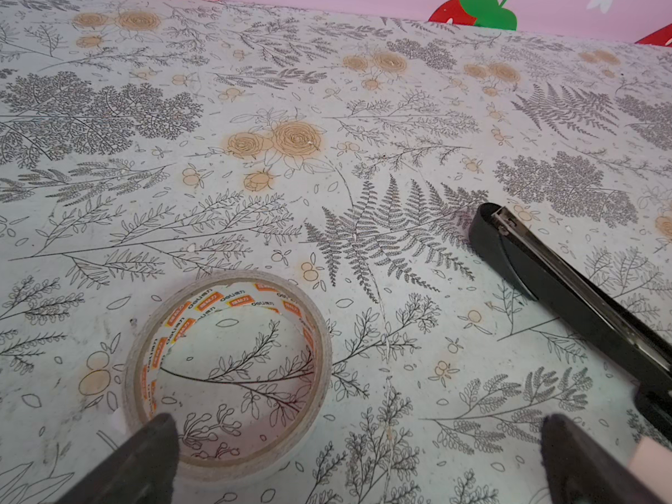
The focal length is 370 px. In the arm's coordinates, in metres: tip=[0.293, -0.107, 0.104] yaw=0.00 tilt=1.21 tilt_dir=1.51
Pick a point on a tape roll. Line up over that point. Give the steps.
Tape roll: pixel (229, 373)
Going straight down, the gripper lands at: (323, 500)
Gap right in the image ≈ -0.052 m
Gap up in the image ≈ 0.049 m
Image right, in the arm's axes = (cos(yaw), sin(yaw)) = (cos(0.00), sin(0.00)) = (1.000, 0.000)
Image up, in the arm's axes = (-sin(yaw), cos(yaw)) = (0.000, 1.000)
Move = gap right × image right + gap up × image up = -0.052 × (1.000, 0.000) + 0.049 × (0.000, 1.000) = (-0.052, 0.049) m
New position = tip + move = (0.293, -0.107) + (-0.052, 0.049) = (0.241, -0.058) m
Length of the move = √((-0.052)² + 0.049²) = 0.071 m
Already lined up (within 0.02 m)? 0.071 ≥ 0.02, so no
